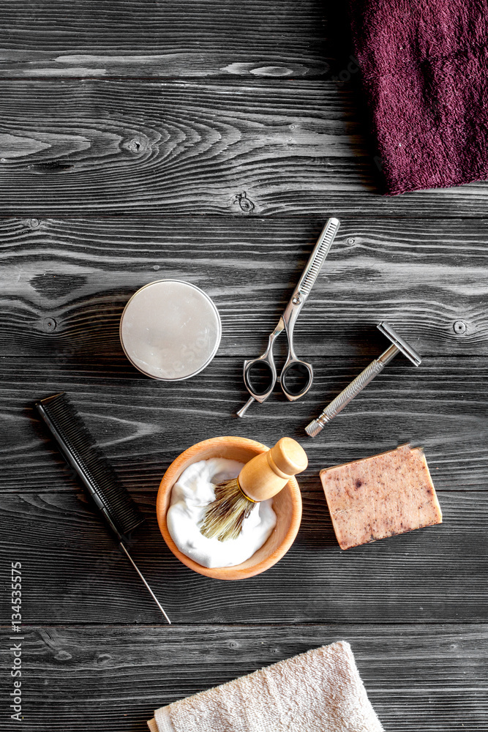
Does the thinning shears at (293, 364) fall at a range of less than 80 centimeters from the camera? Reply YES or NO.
YES.
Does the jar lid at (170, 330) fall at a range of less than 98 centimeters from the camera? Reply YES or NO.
YES.
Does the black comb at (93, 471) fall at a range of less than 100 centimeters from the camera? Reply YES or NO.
YES.
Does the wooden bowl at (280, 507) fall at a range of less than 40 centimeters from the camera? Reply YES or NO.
NO.
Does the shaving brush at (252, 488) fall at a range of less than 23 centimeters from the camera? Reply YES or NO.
NO.
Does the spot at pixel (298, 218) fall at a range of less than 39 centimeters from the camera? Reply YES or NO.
NO.
